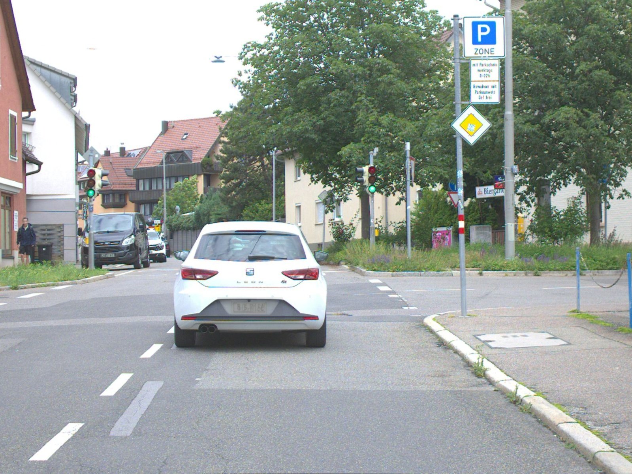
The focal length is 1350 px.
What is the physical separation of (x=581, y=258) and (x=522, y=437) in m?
25.3

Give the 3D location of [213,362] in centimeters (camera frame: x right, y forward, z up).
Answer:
(-107, 1413, -130)

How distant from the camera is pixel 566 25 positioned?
36.7 m

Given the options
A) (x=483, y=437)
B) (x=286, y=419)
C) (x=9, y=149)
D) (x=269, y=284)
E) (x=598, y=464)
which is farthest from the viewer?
(x=9, y=149)

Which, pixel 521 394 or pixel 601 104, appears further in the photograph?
pixel 601 104

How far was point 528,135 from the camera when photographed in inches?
1424

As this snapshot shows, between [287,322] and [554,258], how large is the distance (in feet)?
66.4

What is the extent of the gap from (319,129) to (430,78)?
5.19 m

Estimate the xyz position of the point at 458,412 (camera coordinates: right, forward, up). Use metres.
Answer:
(1.11, 10.58, -1.36)

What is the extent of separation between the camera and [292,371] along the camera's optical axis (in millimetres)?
13401

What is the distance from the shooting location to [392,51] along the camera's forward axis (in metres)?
47.0

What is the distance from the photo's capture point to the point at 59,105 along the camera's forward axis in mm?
59583

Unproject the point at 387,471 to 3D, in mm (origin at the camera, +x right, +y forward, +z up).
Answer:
(428, 8132, -1398)

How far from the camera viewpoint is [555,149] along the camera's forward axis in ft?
123

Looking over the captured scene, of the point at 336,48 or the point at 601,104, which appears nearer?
the point at 601,104

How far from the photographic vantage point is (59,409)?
1063 cm

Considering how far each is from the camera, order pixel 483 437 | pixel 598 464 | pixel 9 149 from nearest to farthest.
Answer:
pixel 598 464 < pixel 483 437 < pixel 9 149

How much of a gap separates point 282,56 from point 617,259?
18.5 meters

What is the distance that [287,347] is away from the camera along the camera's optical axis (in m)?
15.8

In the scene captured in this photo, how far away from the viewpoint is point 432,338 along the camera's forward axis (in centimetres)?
1689

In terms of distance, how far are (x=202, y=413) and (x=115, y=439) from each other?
4.46 feet

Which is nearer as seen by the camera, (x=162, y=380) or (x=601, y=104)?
(x=162, y=380)

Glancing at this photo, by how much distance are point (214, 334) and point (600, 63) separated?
77.3 feet
